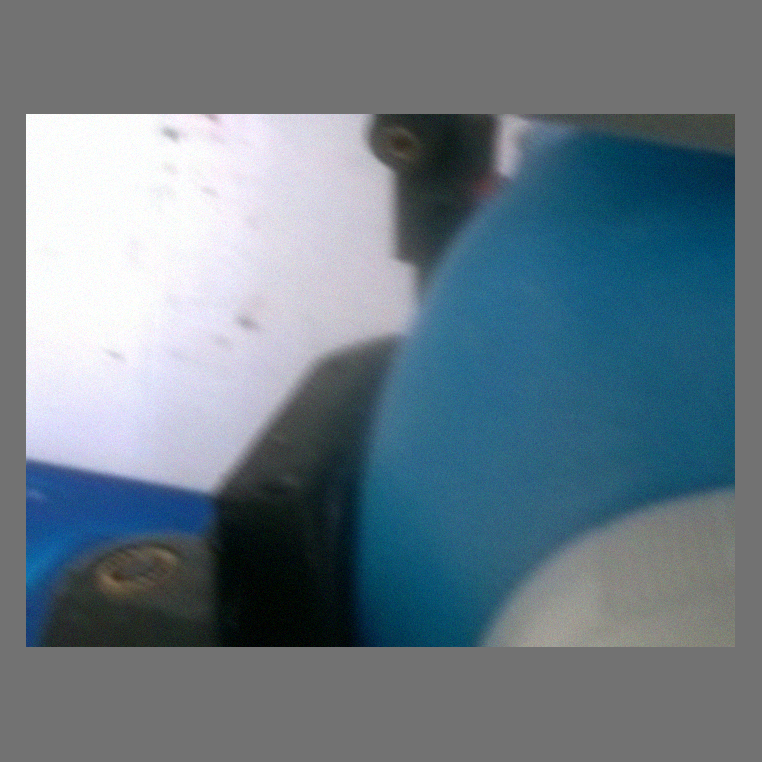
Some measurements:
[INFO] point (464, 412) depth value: 7.2 centimeters
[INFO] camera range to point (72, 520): 36.5 centimeters
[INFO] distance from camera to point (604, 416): 6.4 centimeters
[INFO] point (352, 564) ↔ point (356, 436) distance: 1.3 centimeters
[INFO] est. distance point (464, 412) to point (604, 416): 1.3 centimeters
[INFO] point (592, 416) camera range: 6.4 centimeters
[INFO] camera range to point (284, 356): 36.6 centimeters
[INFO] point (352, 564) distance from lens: 8.3 centimeters
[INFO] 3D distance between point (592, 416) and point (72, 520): 33.1 centimeters
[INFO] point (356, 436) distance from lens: 8.9 centimeters
